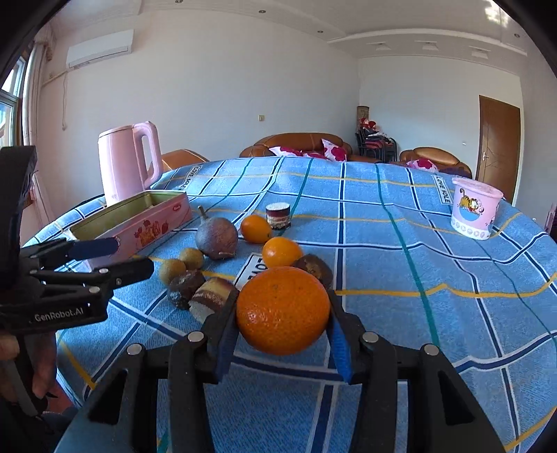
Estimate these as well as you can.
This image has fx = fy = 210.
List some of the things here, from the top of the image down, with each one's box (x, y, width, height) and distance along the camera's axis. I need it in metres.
- pink electric kettle: [98, 122, 64, 84], 0.399 m
- brown leather sofa: [240, 132, 139, 31], 2.859 m
- pink floral pillow: [322, 139, 25, 23], 2.887 m
- pink floral pillow: [269, 146, 58, 14], 2.399 m
- brown leather sofa: [399, 147, 73, 31], 2.535 m
- brown leather sofa: [148, 149, 61, 27], 1.226 m
- pink floral pillow: [407, 158, 32, 15], 2.633 m
- pink rectangular tin box: [65, 190, 127, 80], 0.245 m
- purple fig: [195, 206, 43, 54], 0.211 m
- small brown round fruit: [179, 247, 25, 23], 0.206 m
- dark brown dried fruit: [292, 254, 41, 35], 0.176 m
- small brown round fruit: [158, 259, 29, 27], 0.184 m
- dark brown dried fruit: [167, 270, 38, 40], 0.156 m

